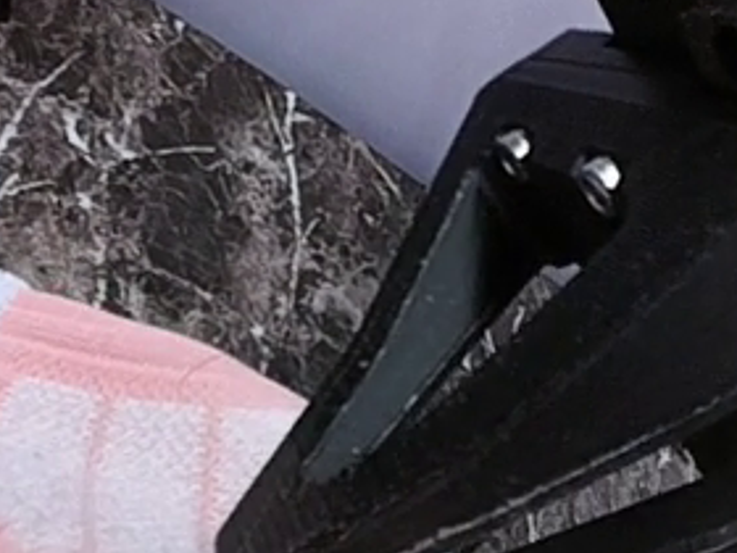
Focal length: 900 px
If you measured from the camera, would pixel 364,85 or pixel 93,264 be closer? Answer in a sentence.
Pixel 93,264 is closest.
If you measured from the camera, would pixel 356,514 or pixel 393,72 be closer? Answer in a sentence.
Pixel 356,514 is closest.
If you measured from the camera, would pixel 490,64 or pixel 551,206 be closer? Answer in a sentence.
Pixel 551,206 is closest.
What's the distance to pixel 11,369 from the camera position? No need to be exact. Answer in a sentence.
The depth is 113 millimeters.
